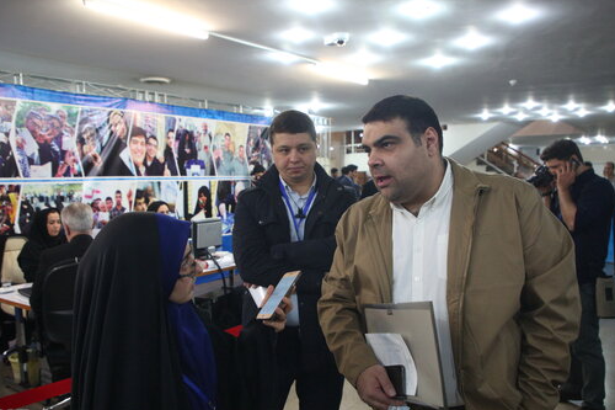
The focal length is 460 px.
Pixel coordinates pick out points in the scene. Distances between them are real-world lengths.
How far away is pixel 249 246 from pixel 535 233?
1.24m

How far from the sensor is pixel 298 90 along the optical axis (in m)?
10.6

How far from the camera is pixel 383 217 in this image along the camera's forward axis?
1.64 m

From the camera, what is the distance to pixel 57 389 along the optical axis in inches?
102

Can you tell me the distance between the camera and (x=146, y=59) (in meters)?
7.54

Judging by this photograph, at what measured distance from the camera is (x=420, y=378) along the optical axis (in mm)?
1358

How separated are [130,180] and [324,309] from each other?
6.77 m

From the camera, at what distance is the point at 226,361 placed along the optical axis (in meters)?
1.63

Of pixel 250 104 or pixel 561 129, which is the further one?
pixel 561 129

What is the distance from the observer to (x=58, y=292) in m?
3.59

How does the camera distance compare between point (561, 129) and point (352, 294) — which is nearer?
point (352, 294)

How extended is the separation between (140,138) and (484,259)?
746 cm

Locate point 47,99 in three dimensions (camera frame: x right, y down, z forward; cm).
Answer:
(-369, -150, 667)

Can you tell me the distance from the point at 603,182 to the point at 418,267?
228cm

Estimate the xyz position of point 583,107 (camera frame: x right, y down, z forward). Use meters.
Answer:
(7.70, -2.70, 12.88)

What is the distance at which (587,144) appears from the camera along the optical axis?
1018 inches

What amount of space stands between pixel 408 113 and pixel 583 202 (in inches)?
85.8

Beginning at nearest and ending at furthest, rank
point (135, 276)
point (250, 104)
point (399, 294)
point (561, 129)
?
point (135, 276) < point (399, 294) < point (250, 104) < point (561, 129)

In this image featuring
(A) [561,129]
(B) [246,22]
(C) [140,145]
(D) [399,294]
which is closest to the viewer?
(D) [399,294]

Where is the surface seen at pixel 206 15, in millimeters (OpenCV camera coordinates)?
(-1180, -2201, 5485)

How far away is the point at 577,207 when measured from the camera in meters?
3.09

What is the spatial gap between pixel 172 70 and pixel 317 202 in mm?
7155
